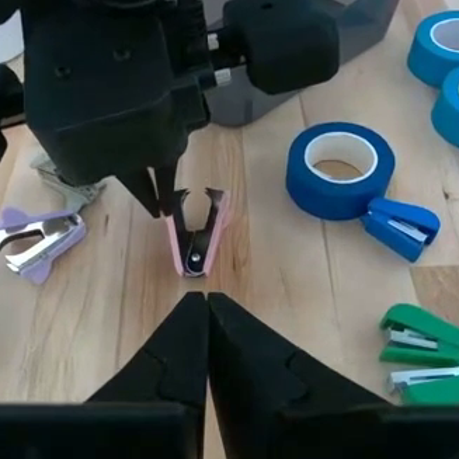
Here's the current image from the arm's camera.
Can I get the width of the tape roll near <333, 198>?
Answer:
To grasp the tape roll near <333, 198>, the gripper must open about 6.0cm.
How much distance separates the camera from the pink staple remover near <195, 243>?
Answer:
The image puts the pink staple remover near <195, 243> at a depth of 27.2cm.
